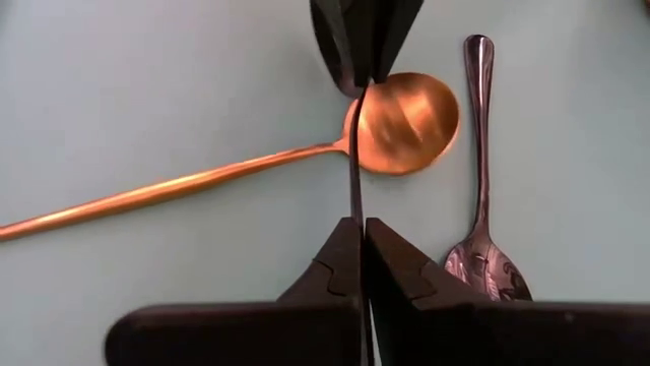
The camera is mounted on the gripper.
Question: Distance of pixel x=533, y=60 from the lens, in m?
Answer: About 0.192 meters.

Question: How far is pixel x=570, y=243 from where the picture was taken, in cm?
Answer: About 15.6 centimeters.

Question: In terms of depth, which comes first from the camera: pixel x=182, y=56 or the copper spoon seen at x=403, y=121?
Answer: The copper spoon seen at x=403, y=121.

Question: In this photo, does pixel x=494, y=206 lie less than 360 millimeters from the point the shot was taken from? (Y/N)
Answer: Y.

